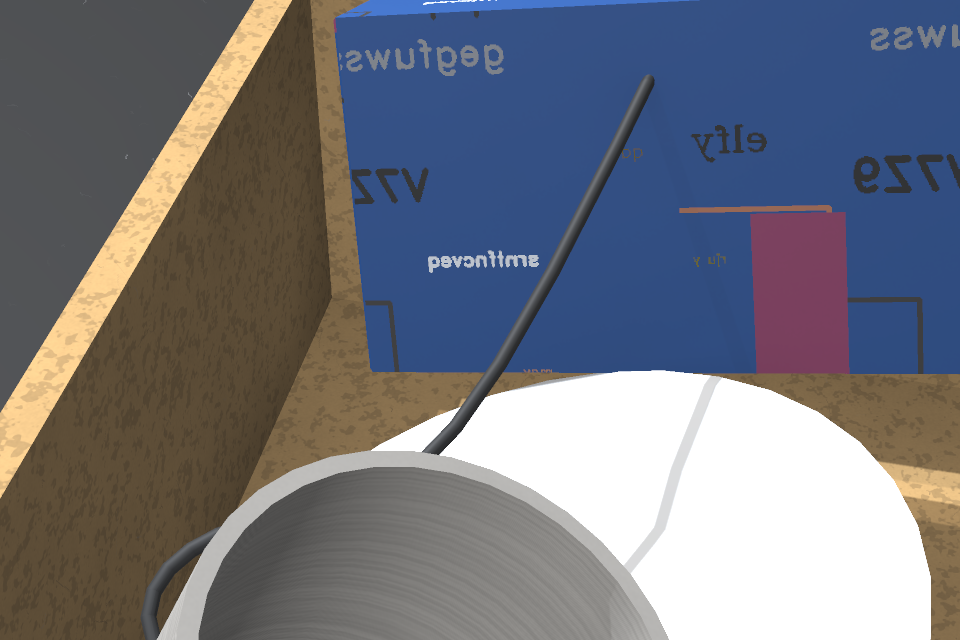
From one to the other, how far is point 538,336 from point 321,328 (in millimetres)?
143

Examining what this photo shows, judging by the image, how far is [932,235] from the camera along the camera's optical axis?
42.1 centimetres

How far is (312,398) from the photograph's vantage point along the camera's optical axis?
55.5 cm

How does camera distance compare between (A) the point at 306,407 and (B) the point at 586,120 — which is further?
(A) the point at 306,407

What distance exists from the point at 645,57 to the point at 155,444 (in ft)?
0.485

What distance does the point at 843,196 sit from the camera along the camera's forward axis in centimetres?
42.3

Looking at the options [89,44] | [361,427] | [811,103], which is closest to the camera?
[811,103]

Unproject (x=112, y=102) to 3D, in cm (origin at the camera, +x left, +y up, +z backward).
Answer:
(13.5, 8.0, -68.1)

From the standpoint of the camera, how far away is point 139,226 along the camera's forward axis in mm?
427

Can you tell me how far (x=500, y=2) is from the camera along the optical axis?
44.0cm

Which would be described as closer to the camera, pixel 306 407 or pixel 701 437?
pixel 701 437

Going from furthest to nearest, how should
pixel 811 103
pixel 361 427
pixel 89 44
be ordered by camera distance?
1. pixel 89 44
2. pixel 361 427
3. pixel 811 103

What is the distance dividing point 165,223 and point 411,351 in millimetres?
70

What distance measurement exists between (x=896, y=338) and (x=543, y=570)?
0.160 metres

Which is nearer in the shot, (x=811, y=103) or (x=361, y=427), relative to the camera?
(x=811, y=103)

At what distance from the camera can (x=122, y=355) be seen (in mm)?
416

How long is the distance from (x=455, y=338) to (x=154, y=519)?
86mm

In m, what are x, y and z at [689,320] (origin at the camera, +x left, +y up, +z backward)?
(-0.050, 0.000, -0.441)

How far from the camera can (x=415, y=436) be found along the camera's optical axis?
0.457 metres

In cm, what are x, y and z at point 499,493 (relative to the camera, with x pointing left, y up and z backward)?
(-0.3, -2.7, -29.2)

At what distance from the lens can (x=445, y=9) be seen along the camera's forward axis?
0.437 m

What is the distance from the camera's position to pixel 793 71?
0.417m

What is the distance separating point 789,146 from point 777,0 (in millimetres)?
33
